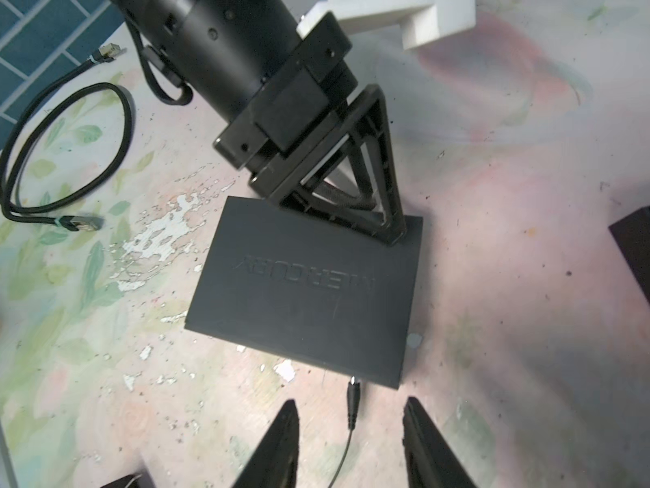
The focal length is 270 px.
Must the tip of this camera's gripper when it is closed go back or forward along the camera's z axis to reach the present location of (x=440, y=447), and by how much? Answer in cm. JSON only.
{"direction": "back", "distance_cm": 2.5}

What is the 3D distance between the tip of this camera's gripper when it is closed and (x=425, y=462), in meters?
0.034

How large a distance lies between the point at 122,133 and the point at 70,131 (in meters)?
0.096

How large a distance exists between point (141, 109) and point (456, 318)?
41.1 cm

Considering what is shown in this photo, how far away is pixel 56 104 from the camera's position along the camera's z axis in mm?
412

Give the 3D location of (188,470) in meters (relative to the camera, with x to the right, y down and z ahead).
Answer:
(-0.099, 0.154, 0.202)

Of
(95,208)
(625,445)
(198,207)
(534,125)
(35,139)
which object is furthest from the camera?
(35,139)

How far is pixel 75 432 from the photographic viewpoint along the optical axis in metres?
0.243

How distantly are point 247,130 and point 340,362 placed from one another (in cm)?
12.9

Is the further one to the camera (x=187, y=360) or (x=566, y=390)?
(x=187, y=360)

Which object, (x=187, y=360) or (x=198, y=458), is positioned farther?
(x=187, y=360)

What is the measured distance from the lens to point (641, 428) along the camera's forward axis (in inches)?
5.12

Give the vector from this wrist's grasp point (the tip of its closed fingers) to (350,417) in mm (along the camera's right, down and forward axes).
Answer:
(10, 49, 78)

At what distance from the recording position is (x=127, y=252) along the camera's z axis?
29.0cm

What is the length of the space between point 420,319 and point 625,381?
0.115 meters

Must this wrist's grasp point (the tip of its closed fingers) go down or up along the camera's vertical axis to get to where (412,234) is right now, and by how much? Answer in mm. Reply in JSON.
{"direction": "up", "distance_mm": 60}

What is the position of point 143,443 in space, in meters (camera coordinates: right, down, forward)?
(-0.141, 0.146, 0.220)

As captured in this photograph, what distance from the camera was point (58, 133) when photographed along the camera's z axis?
0.399 metres

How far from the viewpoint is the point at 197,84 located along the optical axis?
0.130 metres

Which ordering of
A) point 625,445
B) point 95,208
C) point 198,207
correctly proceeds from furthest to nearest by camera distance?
1. point 95,208
2. point 198,207
3. point 625,445

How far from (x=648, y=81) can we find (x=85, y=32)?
69.1 cm

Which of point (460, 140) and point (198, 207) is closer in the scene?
point (460, 140)

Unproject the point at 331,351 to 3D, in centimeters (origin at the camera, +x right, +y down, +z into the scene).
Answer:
(0.5, 6.4, 17.1)

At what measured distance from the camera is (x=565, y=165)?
183 mm

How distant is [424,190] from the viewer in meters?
0.211

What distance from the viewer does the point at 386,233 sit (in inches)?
6.32

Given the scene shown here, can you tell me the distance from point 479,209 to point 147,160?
34.0cm
